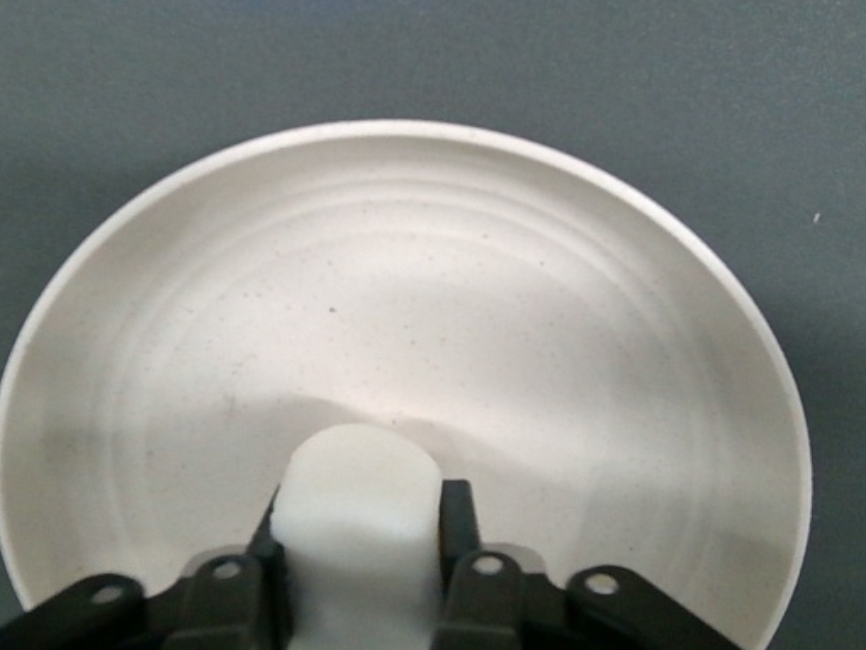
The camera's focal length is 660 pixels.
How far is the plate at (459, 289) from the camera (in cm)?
15.6
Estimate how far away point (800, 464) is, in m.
0.157
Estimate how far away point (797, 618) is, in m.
0.194
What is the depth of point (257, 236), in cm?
15.9
